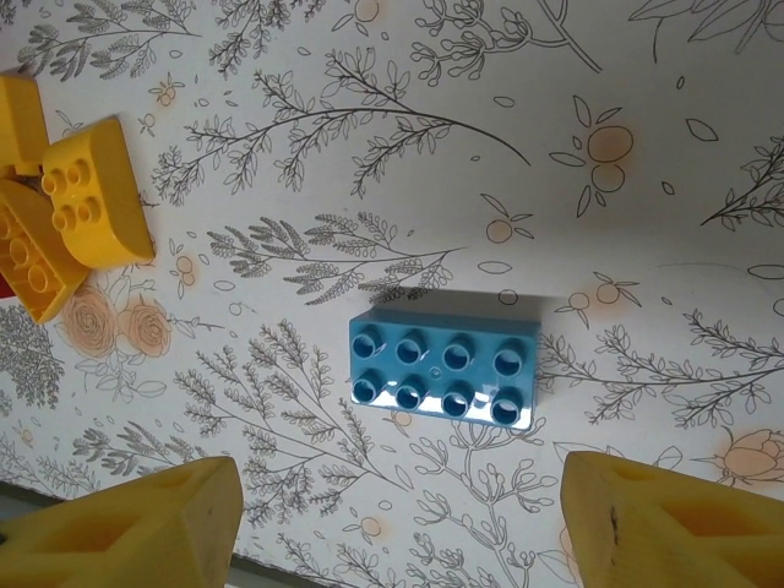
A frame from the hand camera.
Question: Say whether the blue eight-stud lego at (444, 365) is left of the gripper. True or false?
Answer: false

